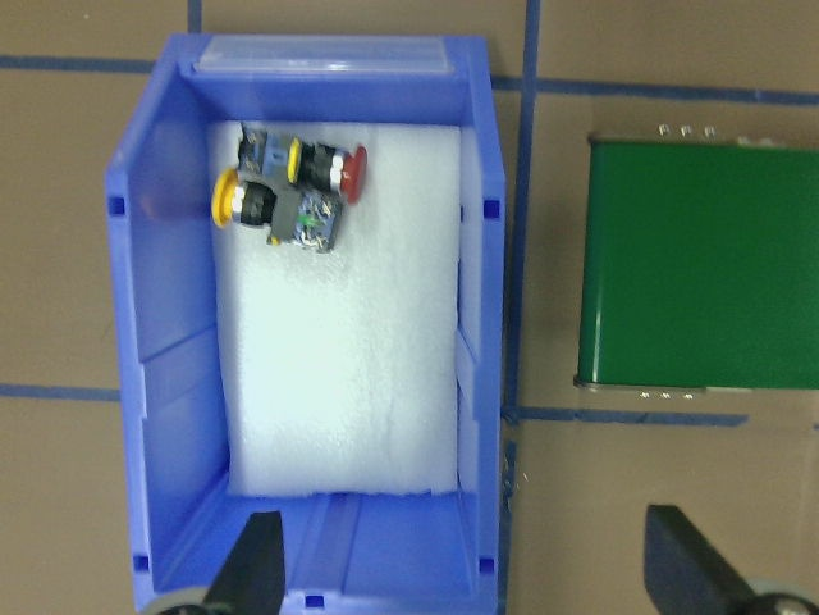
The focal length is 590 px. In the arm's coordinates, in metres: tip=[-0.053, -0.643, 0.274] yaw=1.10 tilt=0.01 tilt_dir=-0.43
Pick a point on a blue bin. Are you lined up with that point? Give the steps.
Blue bin: at (154, 255)
Spot straight below the gripper: (431, 353)
Error right in the picture ~ -0.155 m
Error up in the picture ~ 0.069 m
Picture right, in the arm's axes = (cos(yaw), sin(yaw)) = (cos(1.10), sin(1.10)) = (0.454, 0.891)
Picture up, in the arm's axes = (-sin(yaw), cos(yaw)) = (-0.891, 0.454)
Move = error right * picture right + error up * picture up = -0.155 * (0.454, 0.891) + 0.069 * (-0.891, 0.454) = (-0.132, -0.107) m
Goal = tip + move = (-0.053, -0.643) + (-0.132, -0.107) = (-0.185, -0.750) m
Length of the move = sqrt((-0.132)**2 + (-0.107)**2) = 0.170 m
Lined up (within 0.02 m)? 0.170 >= 0.02, so no
